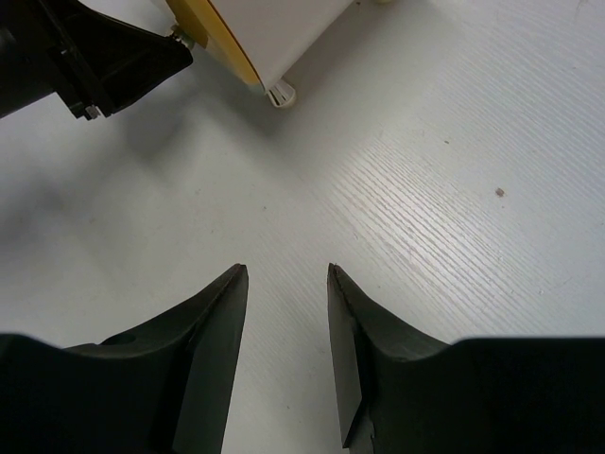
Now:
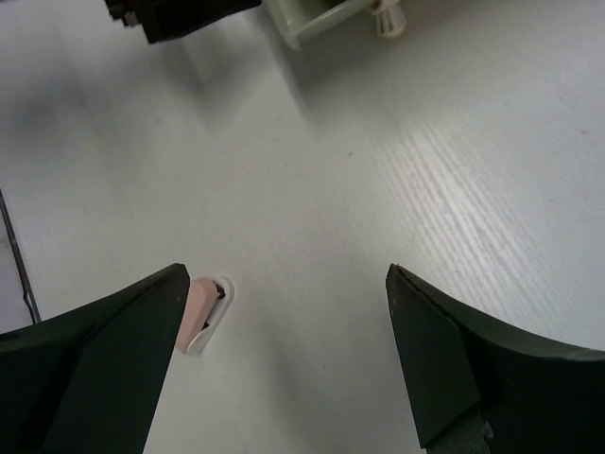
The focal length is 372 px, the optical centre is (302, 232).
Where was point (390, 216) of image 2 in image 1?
[312, 252]
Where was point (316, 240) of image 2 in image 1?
[254, 291]
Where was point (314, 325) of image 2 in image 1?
[270, 370]
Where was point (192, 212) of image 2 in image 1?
[141, 294]
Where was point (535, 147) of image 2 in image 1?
[413, 163]
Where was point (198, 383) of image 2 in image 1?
out of view
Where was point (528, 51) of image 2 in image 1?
[386, 88]
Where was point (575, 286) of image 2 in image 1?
[478, 271]
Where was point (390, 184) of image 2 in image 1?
[305, 225]
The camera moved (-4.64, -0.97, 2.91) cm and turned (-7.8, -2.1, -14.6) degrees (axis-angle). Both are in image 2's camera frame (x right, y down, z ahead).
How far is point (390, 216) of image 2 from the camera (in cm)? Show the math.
Same point in image 1: (312, 252)
Lens distortion: small
Corrected for the turn = (312, 252) rotated by (7.8, 2.1, 14.6) degrees = (327, 205)
Parallax in x = 327 - 390 = -63 px
Pixels from centre = 327 - 302 = 25 px
Depth = (focal length × move right - pixels from centre × move ahead) / parallax = (372 × (-4.64) - 25 × 2.91) / (-63) = (-1726.08 - 72.75) / (-63) = -1798.83 / (-63) = 28.6 cm
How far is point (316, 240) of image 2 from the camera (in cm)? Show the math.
Same point in image 1: (254, 291)
Lens distortion: small
Corrected for the turn = (254, 291) rotated by (7.8, 2.1, 14.6) degrees = (261, 228)
Parallax in x = 261 - 316 = -55 px
Pixels from centre = 261 - 302 = -41 px
Depth = (focal length × move right - pixels from centre × move ahead) / parallax = (372 × (-4.64) - (-41) × 2.91) / (-55) = (-1726.08 - (-119.31)) / (-55) = -1606.77 / (-55) = 29.2 cm
